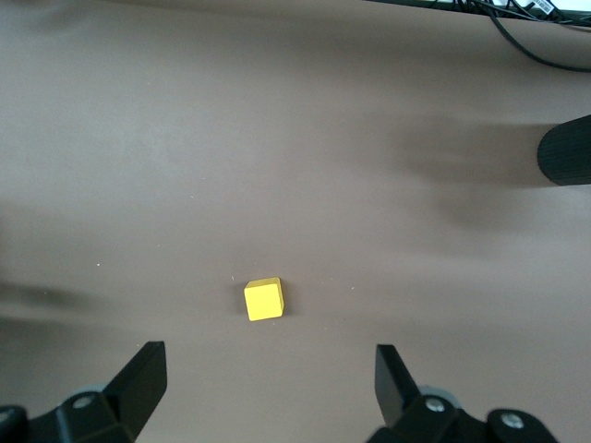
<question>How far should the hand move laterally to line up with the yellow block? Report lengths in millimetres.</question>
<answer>35 left</answer>
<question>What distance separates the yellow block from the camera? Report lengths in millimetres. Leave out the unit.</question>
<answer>517</answer>
